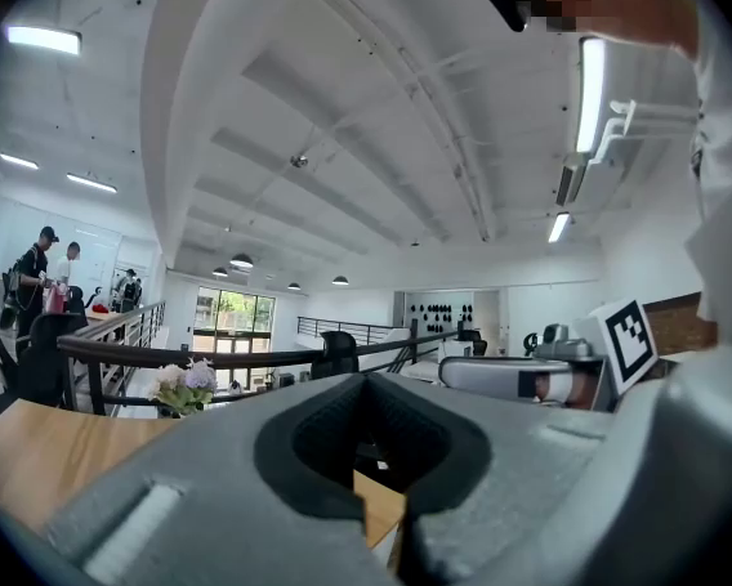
Input: what's the real distance the spot at pixel (309, 211) to the spot at pixel (191, 321)
Answer in metres.
Output: Roughly 5.87 m
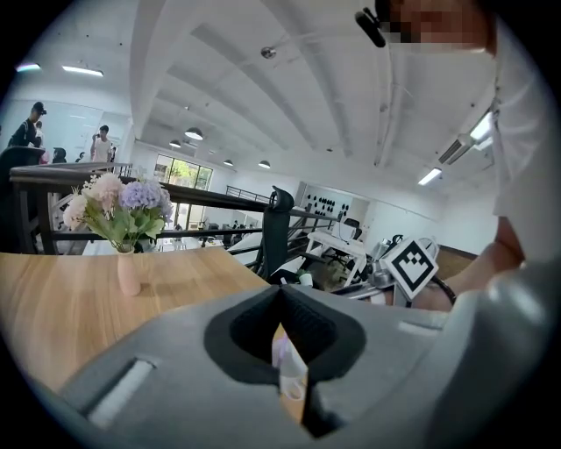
Input: what's the real distance the spot at pixel (300, 125) to the spot at pixel (343, 165)
Answer in metres.
Output: Roughly 2.32 m
